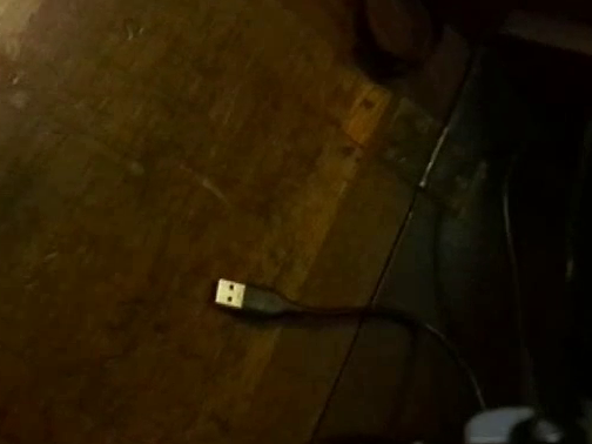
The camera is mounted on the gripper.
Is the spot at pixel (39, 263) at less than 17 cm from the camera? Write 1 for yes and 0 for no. 0
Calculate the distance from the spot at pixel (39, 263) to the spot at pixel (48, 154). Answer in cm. 4.6 cm
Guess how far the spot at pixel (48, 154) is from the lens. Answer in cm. 38.8 cm
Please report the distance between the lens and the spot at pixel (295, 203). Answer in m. 0.438 m
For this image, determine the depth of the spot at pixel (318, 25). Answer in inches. 18.1 in
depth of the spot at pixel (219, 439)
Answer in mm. 402 mm
